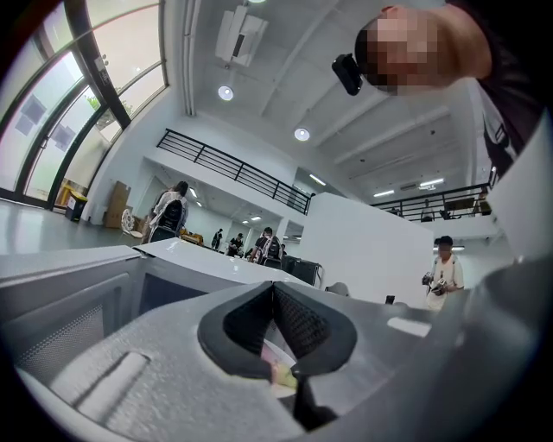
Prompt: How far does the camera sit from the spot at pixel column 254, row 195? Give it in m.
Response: 4.32

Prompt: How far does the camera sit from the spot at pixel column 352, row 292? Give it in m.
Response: 2.33

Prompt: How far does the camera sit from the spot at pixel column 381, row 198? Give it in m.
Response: 6.04

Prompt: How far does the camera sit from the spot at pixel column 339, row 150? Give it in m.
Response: 4.88

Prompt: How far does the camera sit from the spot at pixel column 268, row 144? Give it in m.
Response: 4.65

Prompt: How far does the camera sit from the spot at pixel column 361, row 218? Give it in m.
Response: 2.81

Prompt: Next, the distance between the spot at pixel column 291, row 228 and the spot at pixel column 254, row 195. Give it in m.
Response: 2.05

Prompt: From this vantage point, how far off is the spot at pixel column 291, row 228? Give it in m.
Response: 5.31

